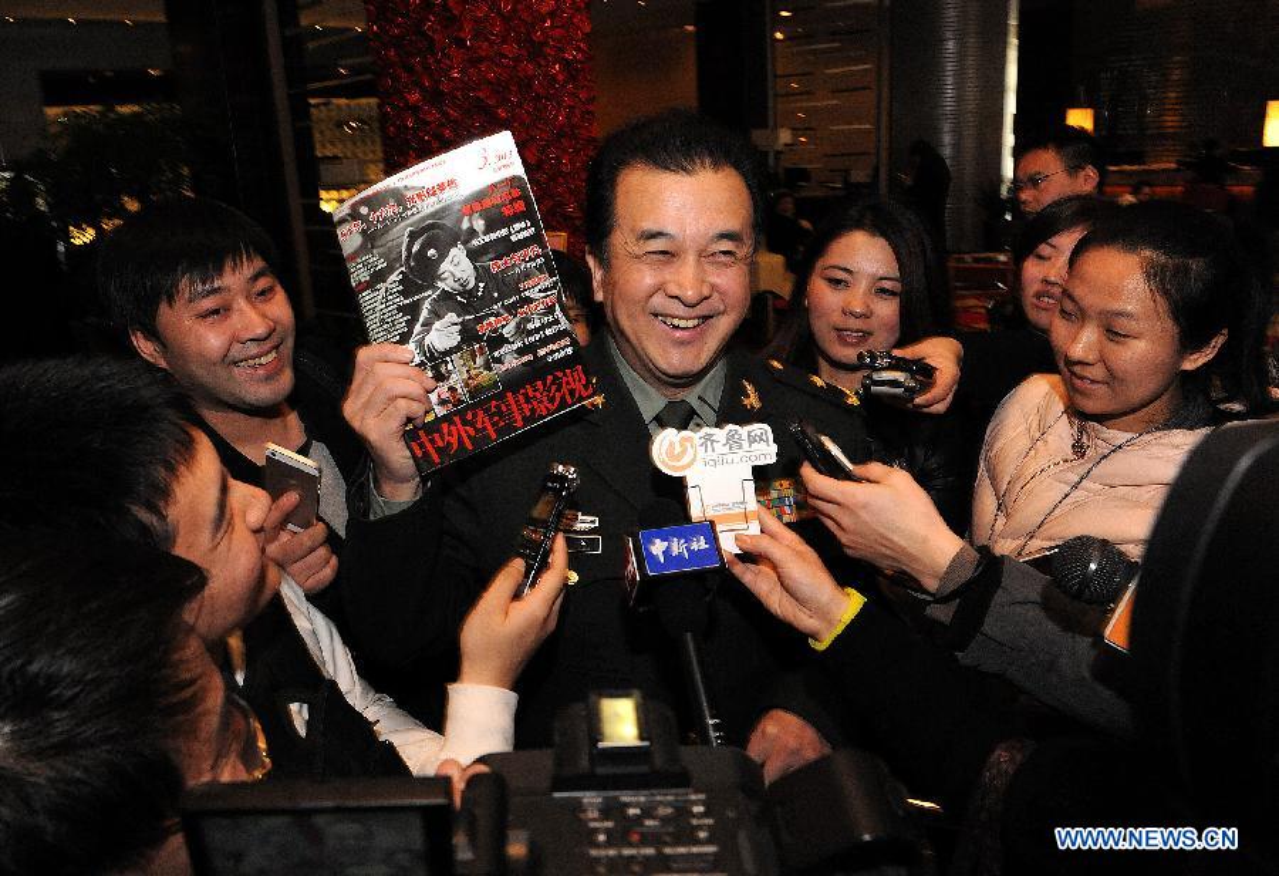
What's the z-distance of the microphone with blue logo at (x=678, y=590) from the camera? 1.1 m
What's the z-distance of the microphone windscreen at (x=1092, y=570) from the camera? 1.1 m
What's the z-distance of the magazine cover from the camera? 1.3 m
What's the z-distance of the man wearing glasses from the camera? 2.7 m
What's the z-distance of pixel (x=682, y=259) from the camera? 1.4 m
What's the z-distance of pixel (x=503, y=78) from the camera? 2.0 m
